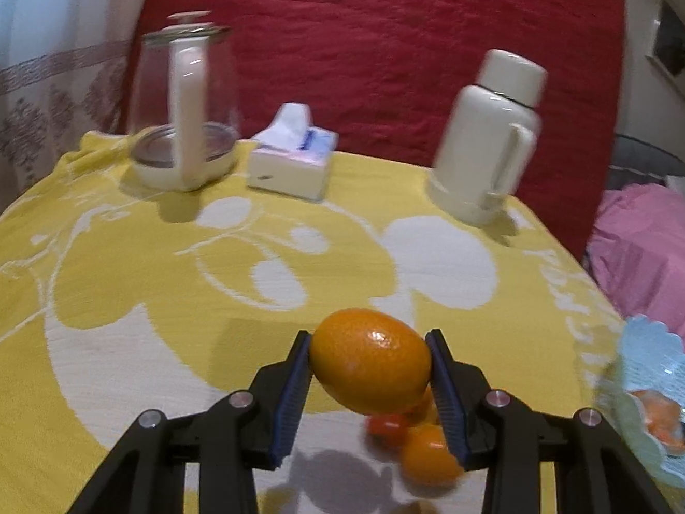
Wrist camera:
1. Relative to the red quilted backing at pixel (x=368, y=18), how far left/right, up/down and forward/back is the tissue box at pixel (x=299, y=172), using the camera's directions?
Left 7.8 centimetres, down 57.4 centimetres, back 35.8 centimetres.
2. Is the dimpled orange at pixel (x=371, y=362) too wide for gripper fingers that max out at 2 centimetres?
Yes.
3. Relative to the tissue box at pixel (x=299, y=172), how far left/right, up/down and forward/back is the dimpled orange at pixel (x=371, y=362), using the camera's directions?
Right 8.3 centimetres, down 13.3 centimetres, back 25.6 centimetres.
